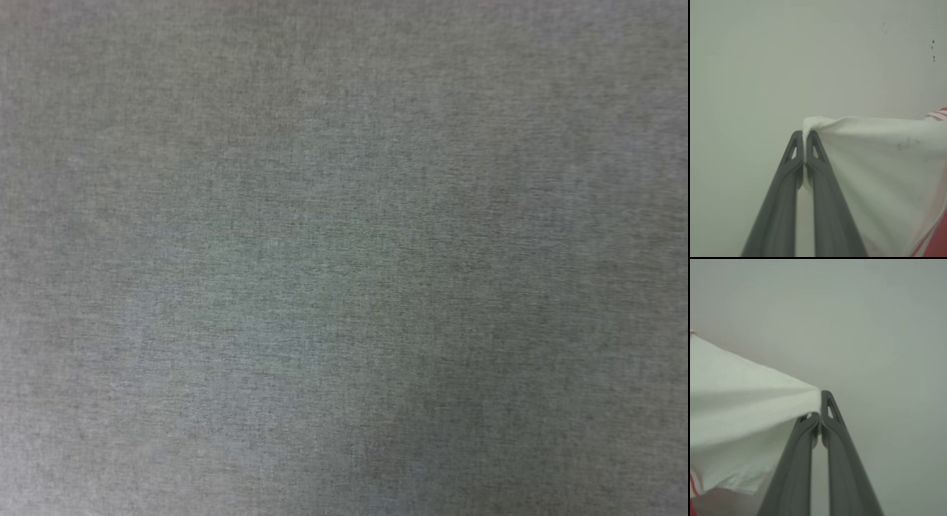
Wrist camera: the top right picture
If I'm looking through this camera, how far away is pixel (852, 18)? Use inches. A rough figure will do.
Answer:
Roughly 11in
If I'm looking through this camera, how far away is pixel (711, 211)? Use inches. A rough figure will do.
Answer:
Roughly 12in
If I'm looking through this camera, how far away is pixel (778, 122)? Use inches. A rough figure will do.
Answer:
Roughly 11in
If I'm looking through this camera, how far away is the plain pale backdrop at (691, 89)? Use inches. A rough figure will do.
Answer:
Roughly 11in
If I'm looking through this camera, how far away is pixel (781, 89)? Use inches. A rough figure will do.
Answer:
Roughly 11in
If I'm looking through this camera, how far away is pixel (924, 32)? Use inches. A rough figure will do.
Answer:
Roughly 13in
